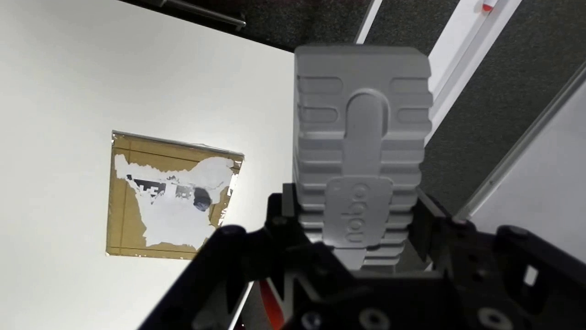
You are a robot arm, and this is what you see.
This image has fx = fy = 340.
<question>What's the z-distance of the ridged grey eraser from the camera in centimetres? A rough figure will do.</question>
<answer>14 centimeters.</answer>
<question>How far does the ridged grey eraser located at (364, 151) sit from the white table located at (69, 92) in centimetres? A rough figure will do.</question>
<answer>46 centimeters.</answer>
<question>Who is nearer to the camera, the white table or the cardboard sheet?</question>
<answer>The white table.</answer>
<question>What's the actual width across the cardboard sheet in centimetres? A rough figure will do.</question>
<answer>20 centimeters.</answer>
